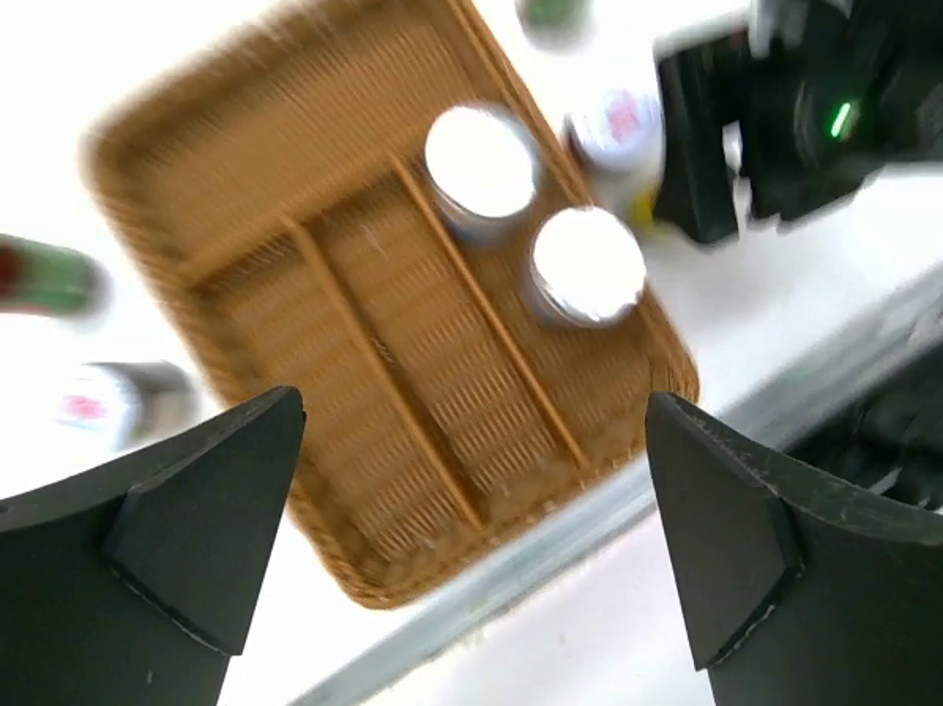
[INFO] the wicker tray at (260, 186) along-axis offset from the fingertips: 0.311 meters.
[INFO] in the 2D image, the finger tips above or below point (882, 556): Above.
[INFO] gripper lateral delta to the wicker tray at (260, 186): 0.178 meters left.
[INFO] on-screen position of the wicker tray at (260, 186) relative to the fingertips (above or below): Above.
